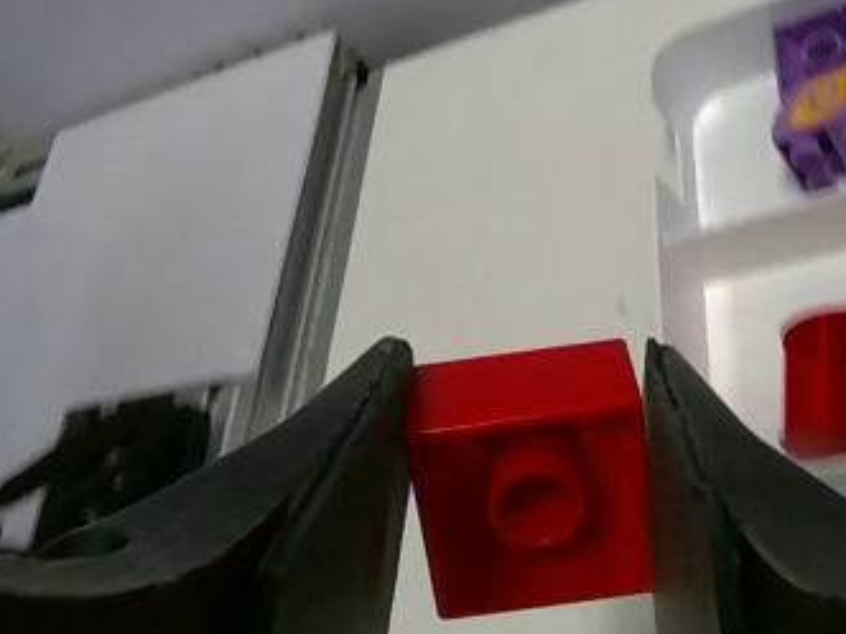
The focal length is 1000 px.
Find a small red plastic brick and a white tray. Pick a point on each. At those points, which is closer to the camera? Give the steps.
Small red plastic brick: at (526, 439), depth ≈ 12.8 cm
White tray: at (758, 253), depth ≈ 31.3 cm
Depths: 12.8 < 31.3
Closer: small red plastic brick
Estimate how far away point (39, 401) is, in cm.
48.9
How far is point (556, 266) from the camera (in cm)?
37.1
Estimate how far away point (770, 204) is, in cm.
33.4
